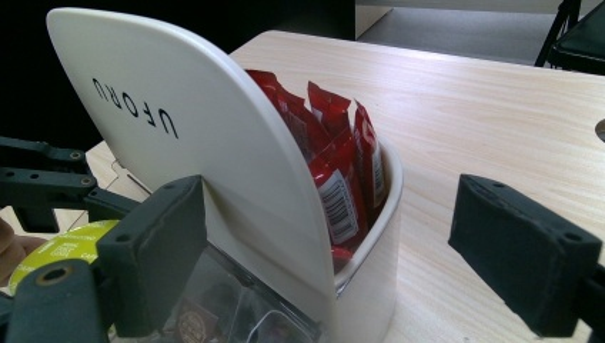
Query: Say how far the spot at (x=49, y=253) is from the spot at (x=84, y=43).
Result: 87 millimetres.
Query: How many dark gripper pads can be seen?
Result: Two pads
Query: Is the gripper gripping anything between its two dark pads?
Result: No, there is nothing held between the two pads.
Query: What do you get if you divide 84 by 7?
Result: It's 12
Query: Would you say the spot at (x=585, y=223) sits under 100 millimetres away from the camera?
Result: No.
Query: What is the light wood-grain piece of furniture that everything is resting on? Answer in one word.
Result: Table
